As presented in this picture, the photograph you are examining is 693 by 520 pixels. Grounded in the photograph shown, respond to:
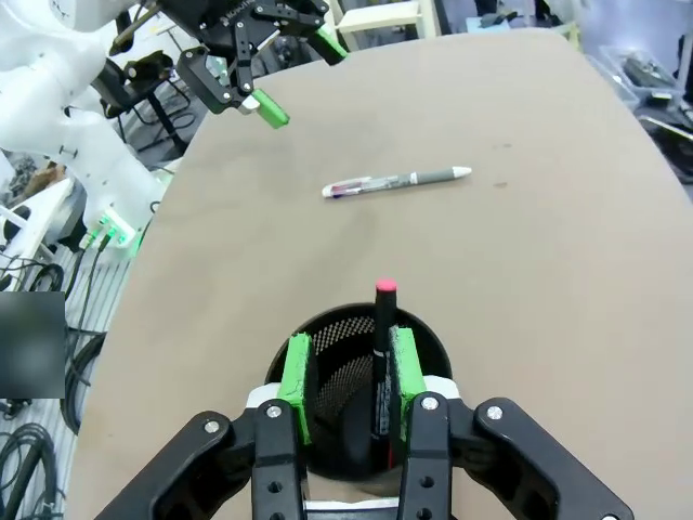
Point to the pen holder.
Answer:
(427, 328)

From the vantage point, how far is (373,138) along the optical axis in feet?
1.361

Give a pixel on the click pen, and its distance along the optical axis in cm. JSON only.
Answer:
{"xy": [394, 182], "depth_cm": 35.3}

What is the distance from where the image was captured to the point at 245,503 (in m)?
0.227

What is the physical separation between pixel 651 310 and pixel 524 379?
11.0cm

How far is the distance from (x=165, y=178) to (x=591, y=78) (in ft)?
2.480

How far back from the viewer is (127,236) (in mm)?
645

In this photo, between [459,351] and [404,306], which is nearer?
[459,351]

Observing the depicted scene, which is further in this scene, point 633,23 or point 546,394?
point 633,23

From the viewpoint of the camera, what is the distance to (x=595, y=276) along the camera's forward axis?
249 mm

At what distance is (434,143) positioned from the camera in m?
0.382

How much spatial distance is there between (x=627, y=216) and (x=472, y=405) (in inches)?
8.03

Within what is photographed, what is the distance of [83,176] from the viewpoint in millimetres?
556

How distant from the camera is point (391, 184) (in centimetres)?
35.5

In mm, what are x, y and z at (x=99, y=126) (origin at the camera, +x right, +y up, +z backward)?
(-418, 239, -540)

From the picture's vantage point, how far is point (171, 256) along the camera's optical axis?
397mm

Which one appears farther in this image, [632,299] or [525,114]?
[525,114]

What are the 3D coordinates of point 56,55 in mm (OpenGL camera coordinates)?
(-461, 336, -432)

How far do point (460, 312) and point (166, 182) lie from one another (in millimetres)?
655
